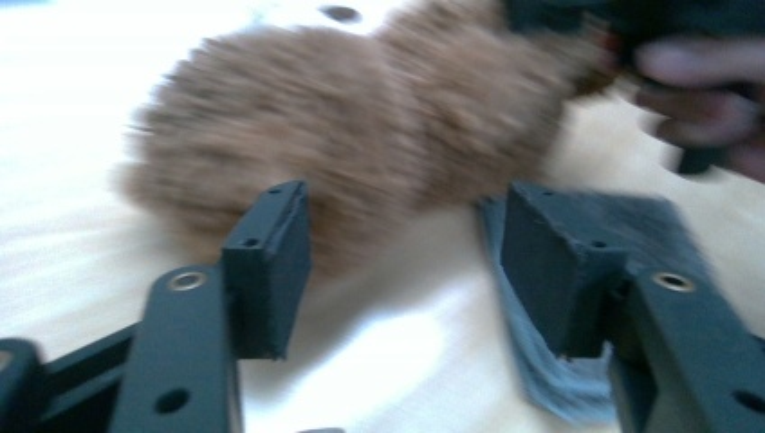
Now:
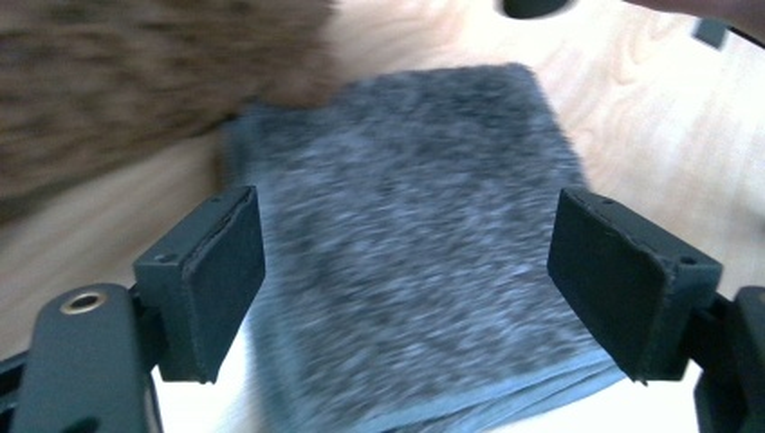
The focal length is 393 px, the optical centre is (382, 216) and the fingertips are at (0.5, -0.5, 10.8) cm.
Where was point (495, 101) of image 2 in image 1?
[649, 218]
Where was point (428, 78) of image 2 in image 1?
[606, 197]
